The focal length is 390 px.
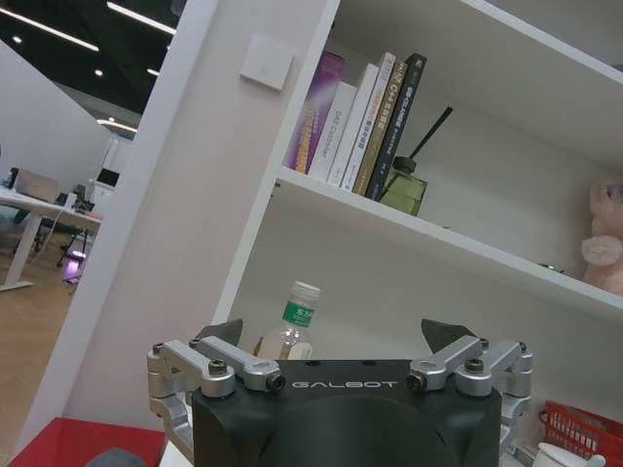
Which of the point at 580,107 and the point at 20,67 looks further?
the point at 20,67

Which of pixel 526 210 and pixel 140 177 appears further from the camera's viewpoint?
pixel 526 210

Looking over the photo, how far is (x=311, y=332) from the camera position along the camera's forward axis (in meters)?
0.77

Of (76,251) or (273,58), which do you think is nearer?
(273,58)

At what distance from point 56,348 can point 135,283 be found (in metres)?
0.17

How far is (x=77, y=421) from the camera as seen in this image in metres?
0.68

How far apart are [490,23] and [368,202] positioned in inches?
13.59

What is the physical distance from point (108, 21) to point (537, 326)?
727.9cm

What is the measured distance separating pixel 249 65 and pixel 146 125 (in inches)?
8.99

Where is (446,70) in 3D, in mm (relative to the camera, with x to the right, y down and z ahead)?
(257, -324, 734)

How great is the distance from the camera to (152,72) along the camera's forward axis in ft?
18.27

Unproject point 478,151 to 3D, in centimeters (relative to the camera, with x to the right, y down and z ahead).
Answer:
(36.0, -19.1, 83.0)

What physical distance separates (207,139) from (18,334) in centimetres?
239.6

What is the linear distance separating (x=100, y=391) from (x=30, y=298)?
2.98 meters

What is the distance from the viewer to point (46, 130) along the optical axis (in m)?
4.95

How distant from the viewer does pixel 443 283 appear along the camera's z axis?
0.81m

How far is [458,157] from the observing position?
0.82 metres

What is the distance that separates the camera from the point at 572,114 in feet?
2.41

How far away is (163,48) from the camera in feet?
19.50

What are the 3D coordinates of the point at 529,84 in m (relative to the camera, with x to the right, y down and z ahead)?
(0.392, -0.281, 0.690)

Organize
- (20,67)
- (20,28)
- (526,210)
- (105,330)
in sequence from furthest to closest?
(20,28) → (20,67) → (526,210) → (105,330)

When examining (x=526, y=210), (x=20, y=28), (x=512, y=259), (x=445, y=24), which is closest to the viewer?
(x=512, y=259)

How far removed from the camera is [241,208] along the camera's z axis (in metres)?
0.75
